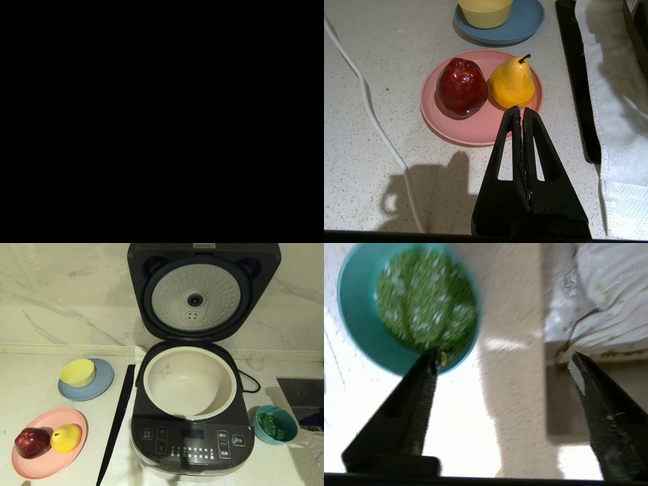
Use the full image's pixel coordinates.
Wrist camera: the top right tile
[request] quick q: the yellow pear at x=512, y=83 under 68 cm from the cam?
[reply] Yes
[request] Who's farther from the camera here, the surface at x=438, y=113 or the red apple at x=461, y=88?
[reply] The surface at x=438, y=113 is further away.
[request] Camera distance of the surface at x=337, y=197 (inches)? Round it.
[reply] 12 in or so.
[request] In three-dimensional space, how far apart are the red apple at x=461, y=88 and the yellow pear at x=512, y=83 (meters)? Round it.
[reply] ~0.07 m
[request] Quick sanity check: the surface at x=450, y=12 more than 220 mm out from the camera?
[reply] Yes
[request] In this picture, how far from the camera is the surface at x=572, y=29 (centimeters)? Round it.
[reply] Close to 49 cm.
